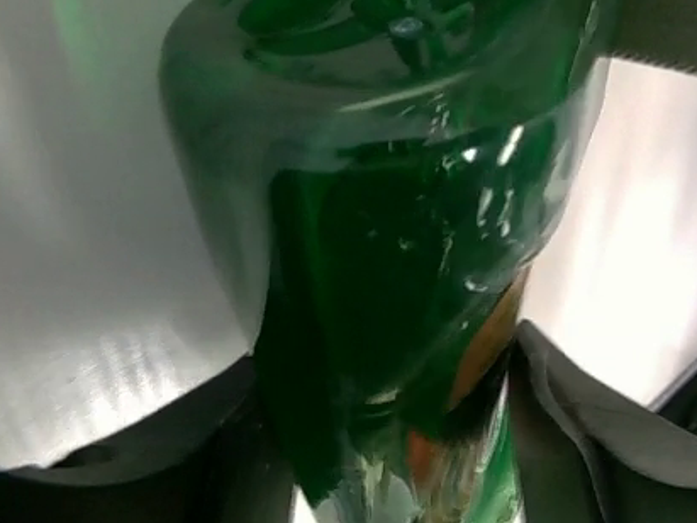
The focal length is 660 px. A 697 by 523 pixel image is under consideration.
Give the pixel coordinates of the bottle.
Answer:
(382, 224)

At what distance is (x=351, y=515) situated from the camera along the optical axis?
0.125 m

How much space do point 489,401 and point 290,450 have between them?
36 mm

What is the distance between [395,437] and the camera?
0.358 feet

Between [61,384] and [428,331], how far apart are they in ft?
0.247

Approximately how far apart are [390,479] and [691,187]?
0.794 feet

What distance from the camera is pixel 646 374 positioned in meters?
0.388

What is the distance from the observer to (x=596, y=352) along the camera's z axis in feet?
1.020

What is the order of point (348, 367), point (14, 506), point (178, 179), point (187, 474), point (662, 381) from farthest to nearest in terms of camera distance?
point (662, 381)
point (178, 179)
point (348, 367)
point (187, 474)
point (14, 506)

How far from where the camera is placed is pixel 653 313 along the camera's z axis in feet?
1.123

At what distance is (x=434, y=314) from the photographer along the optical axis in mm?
93

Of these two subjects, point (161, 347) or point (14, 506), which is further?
point (161, 347)

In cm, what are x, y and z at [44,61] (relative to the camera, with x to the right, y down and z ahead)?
(-4.4, -2.9, 10.1)

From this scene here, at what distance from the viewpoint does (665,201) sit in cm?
27.9

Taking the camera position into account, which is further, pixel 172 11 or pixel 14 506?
pixel 172 11

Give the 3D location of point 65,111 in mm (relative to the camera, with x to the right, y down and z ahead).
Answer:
(-43, -23, 106)

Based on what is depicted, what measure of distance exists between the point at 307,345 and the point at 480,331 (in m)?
0.027

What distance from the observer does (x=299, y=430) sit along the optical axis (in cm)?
11.1
